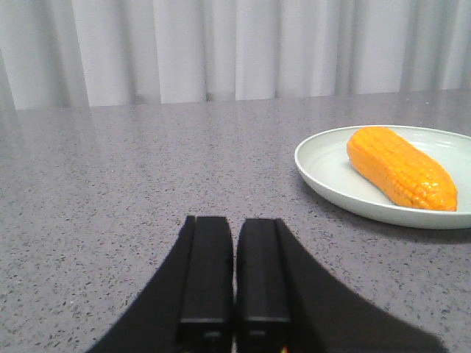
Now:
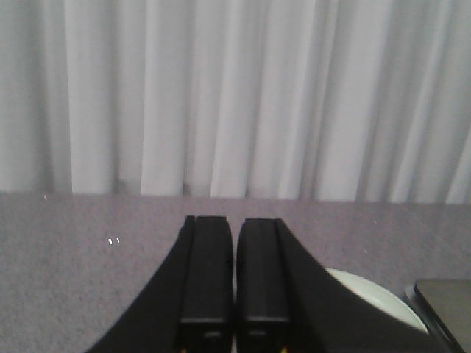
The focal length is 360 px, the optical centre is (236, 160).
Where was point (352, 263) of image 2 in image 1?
hidden
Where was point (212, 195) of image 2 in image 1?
[237, 99]
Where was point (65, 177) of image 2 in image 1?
[81, 94]
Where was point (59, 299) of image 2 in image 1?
[77, 176]
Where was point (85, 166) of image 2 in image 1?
[99, 77]
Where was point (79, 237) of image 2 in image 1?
[97, 135]
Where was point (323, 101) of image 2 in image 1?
out of view
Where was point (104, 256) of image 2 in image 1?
[125, 145]
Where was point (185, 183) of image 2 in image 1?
[207, 92]
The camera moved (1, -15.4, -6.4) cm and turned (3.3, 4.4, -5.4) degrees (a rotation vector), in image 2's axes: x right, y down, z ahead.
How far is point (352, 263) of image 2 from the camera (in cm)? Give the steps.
In image 1: hidden, so can't triangulate
Depth ≈ 57.5 cm
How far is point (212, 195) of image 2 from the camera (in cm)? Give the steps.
In image 1: (237, 99)
Lens distortion: small
Corrected for the turn = (237, 99) rotated by (-3.3, -4.4, 5.4) degrees = (214, 119)
Disparity in y = 119 − 195 = -76 px
Pixels from centre = 119 − 160 = -41 px
Depth = (focal length × move down − pixels from centre × move ahead) ÷ disparity = (360 × (-15.4) − (-41) × (-6.4)) ÷ (-76) = (-5544 − 262.4) ÷ (-76) = -5806.4 ÷ (-76) = 76.4 cm
